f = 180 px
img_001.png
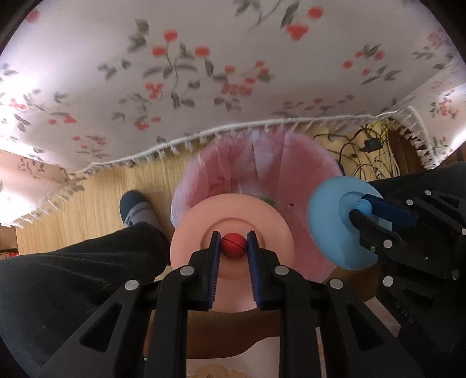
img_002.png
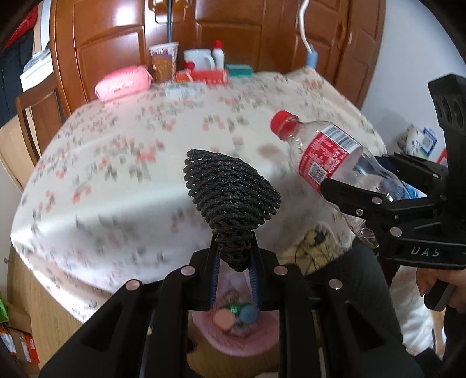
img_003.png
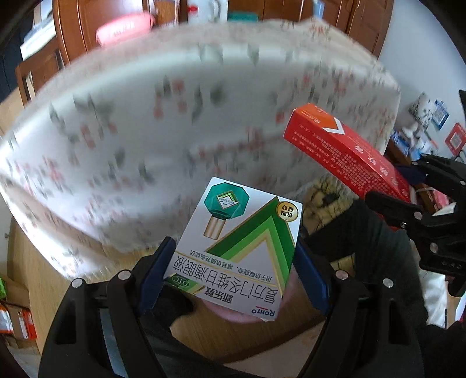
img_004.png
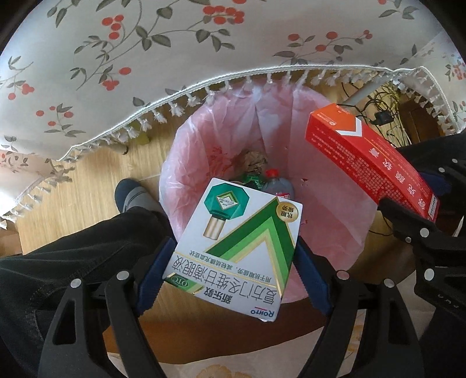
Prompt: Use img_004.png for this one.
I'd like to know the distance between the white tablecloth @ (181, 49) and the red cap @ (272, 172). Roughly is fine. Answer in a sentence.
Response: The distance separating the white tablecloth @ (181, 49) and the red cap @ (272, 172) is roughly 33 cm.

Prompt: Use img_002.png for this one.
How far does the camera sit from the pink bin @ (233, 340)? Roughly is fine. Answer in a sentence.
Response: The picture puts the pink bin @ (233, 340) at a depth of 47 cm.

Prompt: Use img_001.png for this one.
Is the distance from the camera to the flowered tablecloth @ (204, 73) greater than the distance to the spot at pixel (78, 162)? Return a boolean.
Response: False

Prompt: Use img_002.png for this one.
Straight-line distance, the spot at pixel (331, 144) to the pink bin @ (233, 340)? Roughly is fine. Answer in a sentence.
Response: Going straight from the spot at pixel (331, 144) to the pink bin @ (233, 340) covers 65 cm.

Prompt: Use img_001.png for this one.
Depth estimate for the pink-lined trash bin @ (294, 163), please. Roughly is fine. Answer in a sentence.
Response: Seen from the camera, the pink-lined trash bin @ (294, 163) lies at a depth of 34 cm.

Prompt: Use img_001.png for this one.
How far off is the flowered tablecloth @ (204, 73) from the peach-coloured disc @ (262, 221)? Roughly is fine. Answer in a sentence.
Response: The distance of the peach-coloured disc @ (262, 221) from the flowered tablecloth @ (204, 73) is about 12 cm.

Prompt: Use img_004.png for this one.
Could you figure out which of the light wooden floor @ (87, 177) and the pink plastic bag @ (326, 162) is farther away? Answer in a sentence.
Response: Of the light wooden floor @ (87, 177) and the pink plastic bag @ (326, 162), the one with the larger depth is the light wooden floor.

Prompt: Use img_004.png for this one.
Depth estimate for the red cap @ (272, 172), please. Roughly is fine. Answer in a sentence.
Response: The depth at the red cap @ (272, 172) is 39 cm.

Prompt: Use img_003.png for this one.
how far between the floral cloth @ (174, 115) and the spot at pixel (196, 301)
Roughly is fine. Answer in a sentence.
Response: The actual distance between the floral cloth @ (174, 115) and the spot at pixel (196, 301) is close to 70 cm.

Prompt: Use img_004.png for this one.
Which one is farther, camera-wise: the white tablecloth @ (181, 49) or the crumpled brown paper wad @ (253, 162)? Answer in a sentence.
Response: Of the white tablecloth @ (181, 49) and the crumpled brown paper wad @ (253, 162), the more remote from the camera is the crumpled brown paper wad.

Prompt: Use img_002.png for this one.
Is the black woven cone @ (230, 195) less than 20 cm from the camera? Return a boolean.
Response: True

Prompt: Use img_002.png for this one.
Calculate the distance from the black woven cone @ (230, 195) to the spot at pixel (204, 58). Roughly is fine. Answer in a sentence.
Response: The distance from the black woven cone @ (230, 195) to the spot at pixel (204, 58) is 49 cm.

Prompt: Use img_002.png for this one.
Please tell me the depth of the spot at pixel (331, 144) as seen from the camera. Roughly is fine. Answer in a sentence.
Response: Measured from the camera, the spot at pixel (331, 144) is 12 cm away.

